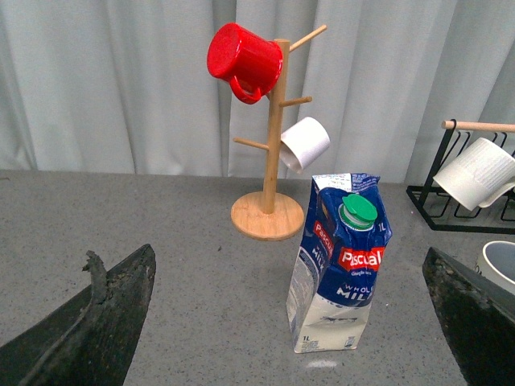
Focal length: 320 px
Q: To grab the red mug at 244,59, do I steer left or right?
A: left
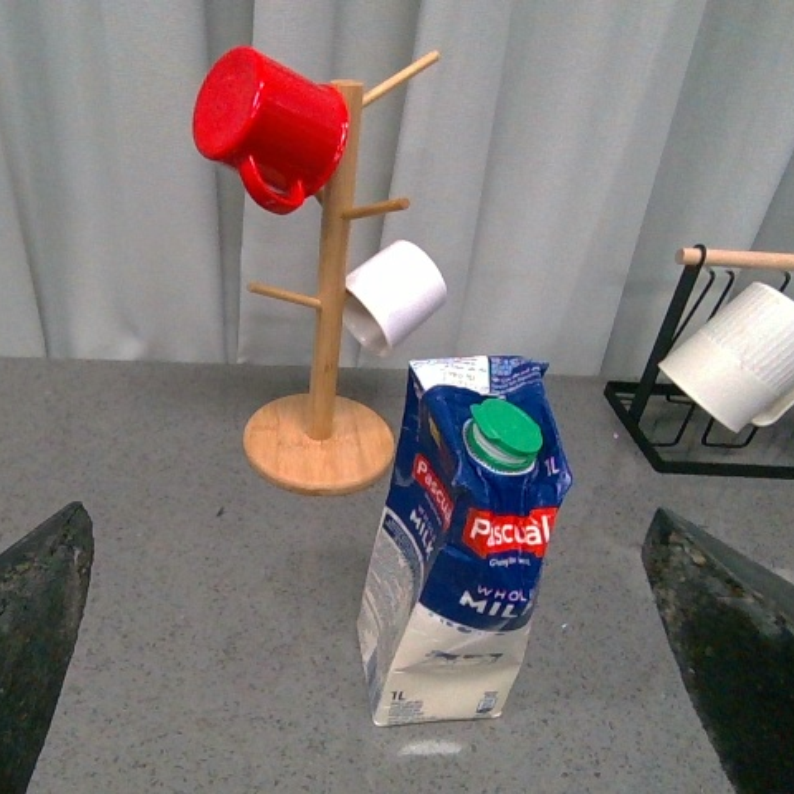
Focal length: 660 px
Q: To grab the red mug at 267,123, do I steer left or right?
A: left
